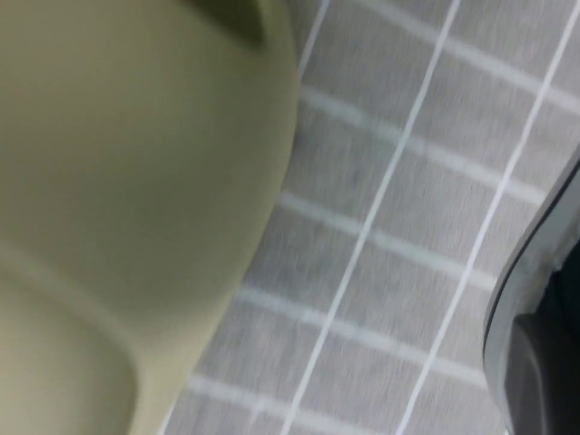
Of the two, the spot at (571, 345) and the spot at (168, 264), the one nearest the camera is the spot at (571, 345).
The spot at (415, 104) is at a depth of 22.9 centimetres.
In this image, the depth of the spot at (120, 369) is roughly 21.2 centimetres.
Between the spot at (454, 64) and the spot at (207, 105), the one closer to the camera is the spot at (207, 105).
